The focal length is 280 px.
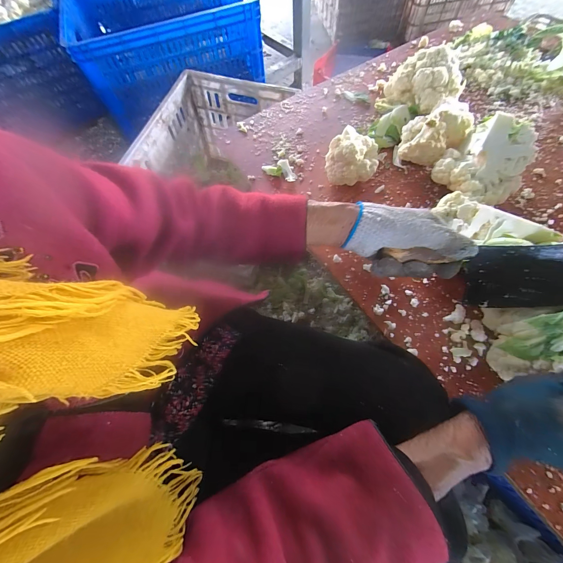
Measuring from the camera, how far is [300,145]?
21.28 inches

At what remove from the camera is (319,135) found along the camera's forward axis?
546 mm

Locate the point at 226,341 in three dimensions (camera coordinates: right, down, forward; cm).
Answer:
(-6.4, 6.9, 32.1)

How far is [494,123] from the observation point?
39.8 centimetres

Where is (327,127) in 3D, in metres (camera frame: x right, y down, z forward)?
(0.094, -0.316, 0.558)

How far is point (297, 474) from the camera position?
252 millimetres

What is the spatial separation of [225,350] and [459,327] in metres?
0.311

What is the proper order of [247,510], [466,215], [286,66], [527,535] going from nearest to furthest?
[247,510] → [466,215] → [527,535] → [286,66]

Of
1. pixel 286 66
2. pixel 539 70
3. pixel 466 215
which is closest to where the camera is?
pixel 466 215

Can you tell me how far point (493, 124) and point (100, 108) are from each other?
1073 mm

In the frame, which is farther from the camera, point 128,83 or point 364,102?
point 128,83

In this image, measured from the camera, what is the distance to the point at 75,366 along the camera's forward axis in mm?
120

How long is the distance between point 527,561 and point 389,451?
0.439m

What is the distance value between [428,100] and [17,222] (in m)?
0.606

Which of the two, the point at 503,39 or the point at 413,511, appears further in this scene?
the point at 503,39

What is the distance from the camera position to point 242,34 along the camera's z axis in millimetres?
731

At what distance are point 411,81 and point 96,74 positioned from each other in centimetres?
74.9

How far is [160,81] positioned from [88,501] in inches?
38.23

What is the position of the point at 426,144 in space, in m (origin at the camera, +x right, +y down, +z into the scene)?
(0.238, -0.225, 0.445)

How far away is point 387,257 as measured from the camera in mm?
319

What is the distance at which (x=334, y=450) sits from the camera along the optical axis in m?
0.252

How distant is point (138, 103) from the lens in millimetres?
800

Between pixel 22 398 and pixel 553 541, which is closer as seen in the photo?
pixel 22 398
